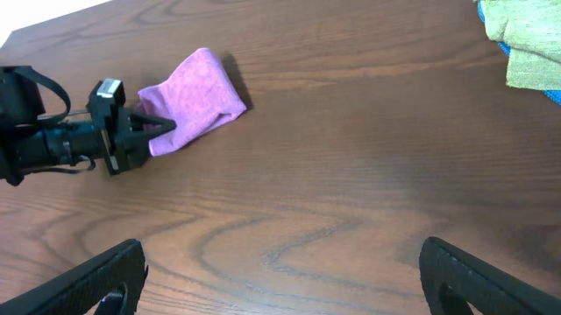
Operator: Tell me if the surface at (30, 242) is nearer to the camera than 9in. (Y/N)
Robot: N.
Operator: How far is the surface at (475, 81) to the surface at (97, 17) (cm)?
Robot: 80.0cm.
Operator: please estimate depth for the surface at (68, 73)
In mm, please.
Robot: 621mm.
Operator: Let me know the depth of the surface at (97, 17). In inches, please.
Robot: 27.0in.
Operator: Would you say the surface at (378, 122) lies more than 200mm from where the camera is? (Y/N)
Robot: Y.
